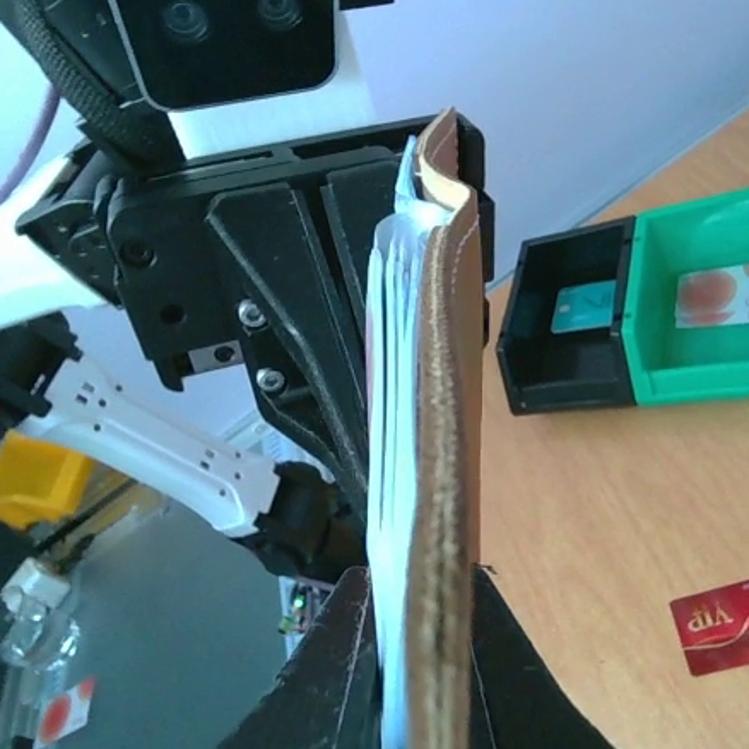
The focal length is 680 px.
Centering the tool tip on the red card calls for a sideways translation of 22.6 centimetres right.
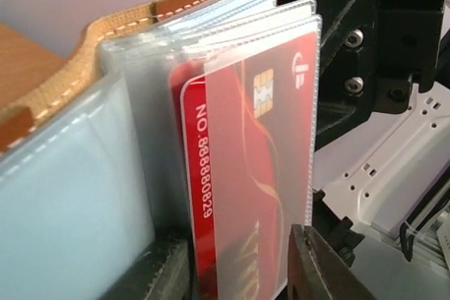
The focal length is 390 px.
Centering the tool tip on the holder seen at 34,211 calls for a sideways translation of 3.0 centimetres left.
